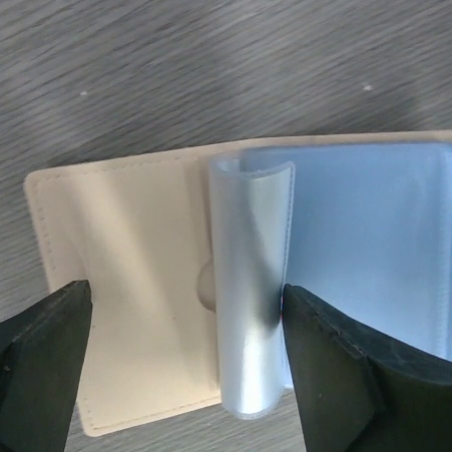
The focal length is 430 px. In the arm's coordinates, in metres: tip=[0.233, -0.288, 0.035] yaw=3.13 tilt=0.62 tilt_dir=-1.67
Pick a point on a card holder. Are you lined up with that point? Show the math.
Card holder: at (119, 252)
Spot straight below the gripper: (180, 274)
Error right in the picture ≈ -0.023 m
Error up in the picture ≈ 0.010 m
Picture right, in the arm's axes = (cos(yaw), sin(yaw)) = (cos(3.13), sin(3.13)) = (-1.000, 0.012)
Picture up, in the arm's axes = (-sin(yaw), cos(yaw)) = (-0.012, -1.000)
Move = error right × picture right + error up × picture up = -0.023 × (-1.000, 0.012) + 0.010 × (-0.012, -1.000) = (0.023, -0.010) m
Target = tip + move = (0.233, -0.288) + (0.023, -0.010) = (0.256, -0.298) m
Length of the move = √(0.023² + (-0.010)²) = 0.025 m
Lined up (within 0.02 m)? 0.025 ≥ 0.02, so no
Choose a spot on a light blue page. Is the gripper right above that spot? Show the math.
Light blue page: at (380, 242)
Spot straight below the gripper: (180, 274)
Error right in the picture ≈ 0.063 m
Error up in the picture ≈ 0.021 m
Picture right, in the arm's axes = (cos(yaw), sin(yaw)) = (cos(3.13), sin(3.13)) = (-1.000, 0.012)
Picture up, in the arm's axes = (-sin(yaw), cos(yaw)) = (-0.012, -1.000)
Move = error right × picture right + error up × picture up = 0.063 × (-1.000, 0.012) + 0.021 × (-0.012, -1.000) = (-0.063, -0.020) m
Target = tip + move = (0.233, -0.288) + (-0.063, -0.020) = (0.170, -0.308) m
Length of the move = √((-0.063)² + (-0.020)²) = 0.066 m
Lined up (within 0.02 m)? 0.066 ≥ 0.02, so no
